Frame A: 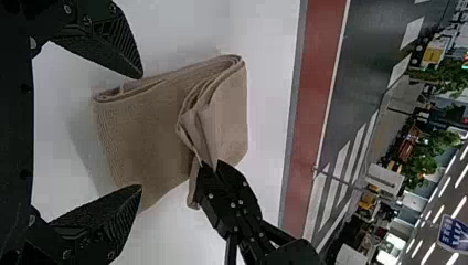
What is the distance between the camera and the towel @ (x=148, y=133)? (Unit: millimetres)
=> 294 mm
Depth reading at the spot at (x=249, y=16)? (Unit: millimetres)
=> 385 mm
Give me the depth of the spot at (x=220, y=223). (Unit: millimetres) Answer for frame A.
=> 246 mm
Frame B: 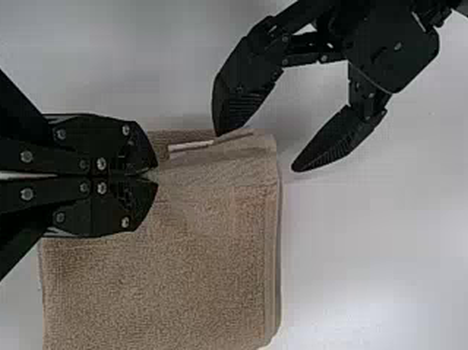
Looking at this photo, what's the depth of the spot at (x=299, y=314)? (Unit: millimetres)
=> 334 mm
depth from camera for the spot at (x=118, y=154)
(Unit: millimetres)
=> 177 mm
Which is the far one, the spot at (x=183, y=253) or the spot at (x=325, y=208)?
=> the spot at (x=325, y=208)
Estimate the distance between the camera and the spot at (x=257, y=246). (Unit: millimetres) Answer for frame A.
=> 231 mm
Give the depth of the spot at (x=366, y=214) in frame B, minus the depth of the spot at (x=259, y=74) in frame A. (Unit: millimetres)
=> -102 mm
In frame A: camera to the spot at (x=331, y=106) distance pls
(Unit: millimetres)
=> 3193 mm
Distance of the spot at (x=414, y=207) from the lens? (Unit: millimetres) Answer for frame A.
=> 8349 mm
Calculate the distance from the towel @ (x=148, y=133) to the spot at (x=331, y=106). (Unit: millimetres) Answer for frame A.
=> 3241 mm
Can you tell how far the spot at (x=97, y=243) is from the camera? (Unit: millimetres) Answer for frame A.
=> 130 mm
